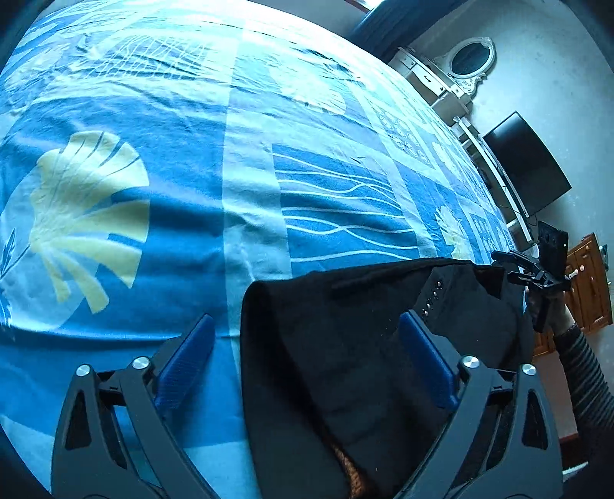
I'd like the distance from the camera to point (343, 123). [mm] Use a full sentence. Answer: The distance from the camera to point (343, 123) comes out to 272 mm.
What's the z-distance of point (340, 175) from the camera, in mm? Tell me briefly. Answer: Looking through the camera, point (340, 175) is about 209 mm away.
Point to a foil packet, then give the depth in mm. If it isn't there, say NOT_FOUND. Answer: NOT_FOUND
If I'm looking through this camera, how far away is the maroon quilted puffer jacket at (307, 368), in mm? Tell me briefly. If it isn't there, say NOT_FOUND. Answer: NOT_FOUND
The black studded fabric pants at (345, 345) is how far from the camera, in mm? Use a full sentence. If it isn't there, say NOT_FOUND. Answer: The camera sees the black studded fabric pants at (345, 345) at a depth of 122 mm.
